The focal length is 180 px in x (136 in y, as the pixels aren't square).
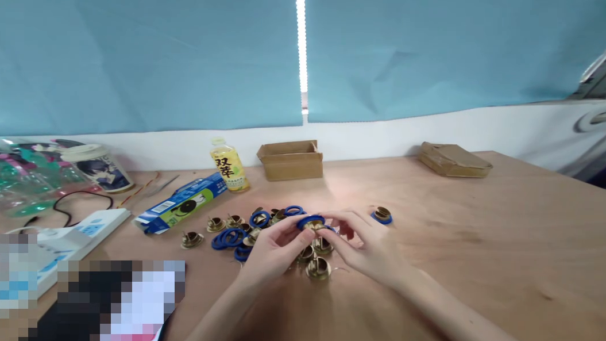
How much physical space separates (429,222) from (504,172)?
41.9cm

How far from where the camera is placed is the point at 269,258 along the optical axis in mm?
223

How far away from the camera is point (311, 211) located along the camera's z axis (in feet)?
1.439

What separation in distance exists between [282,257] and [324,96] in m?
0.547

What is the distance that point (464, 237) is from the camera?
0.338 metres

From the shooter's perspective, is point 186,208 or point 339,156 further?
point 339,156

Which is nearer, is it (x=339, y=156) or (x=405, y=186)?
(x=405, y=186)

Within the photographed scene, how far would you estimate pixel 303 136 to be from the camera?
2.020ft

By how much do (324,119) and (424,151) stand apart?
366mm

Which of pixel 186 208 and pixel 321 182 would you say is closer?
pixel 186 208

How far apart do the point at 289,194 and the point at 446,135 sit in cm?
62.4

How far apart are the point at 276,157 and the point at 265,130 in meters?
0.188

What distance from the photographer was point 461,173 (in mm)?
498

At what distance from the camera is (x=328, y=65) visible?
492mm

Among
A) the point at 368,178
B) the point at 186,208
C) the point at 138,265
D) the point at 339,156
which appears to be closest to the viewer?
the point at 138,265

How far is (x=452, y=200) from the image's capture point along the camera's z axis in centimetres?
43.1

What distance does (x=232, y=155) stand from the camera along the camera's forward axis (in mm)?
448

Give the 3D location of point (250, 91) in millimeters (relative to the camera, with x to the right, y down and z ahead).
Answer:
(-149, -295, 501)

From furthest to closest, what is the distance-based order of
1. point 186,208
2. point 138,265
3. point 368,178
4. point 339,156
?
point 339,156 > point 368,178 > point 186,208 > point 138,265

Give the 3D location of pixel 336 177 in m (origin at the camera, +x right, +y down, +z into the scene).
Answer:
(0.104, 0.027, 0.560)

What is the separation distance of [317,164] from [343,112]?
24.6 cm

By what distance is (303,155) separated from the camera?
1.608ft

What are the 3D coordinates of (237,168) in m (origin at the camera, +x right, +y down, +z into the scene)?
(-0.172, -0.008, 0.480)
